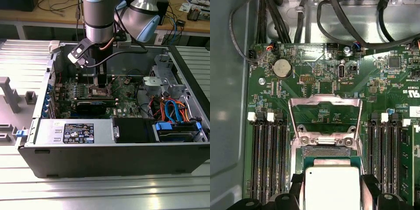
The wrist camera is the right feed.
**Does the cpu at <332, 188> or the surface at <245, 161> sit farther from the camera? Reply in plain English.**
Between the cpu at <332, 188> and the surface at <245, 161>, the more distant from the lens is the surface at <245, 161>.

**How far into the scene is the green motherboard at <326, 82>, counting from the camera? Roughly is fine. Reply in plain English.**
The z-distance from the camera to the green motherboard at <326, 82> is 22 cm.

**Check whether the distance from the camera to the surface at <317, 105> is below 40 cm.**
yes

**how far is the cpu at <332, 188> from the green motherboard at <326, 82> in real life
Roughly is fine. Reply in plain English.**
distance from the green motherboard at <326, 82> to the cpu at <332, 188> is roughly 11 cm

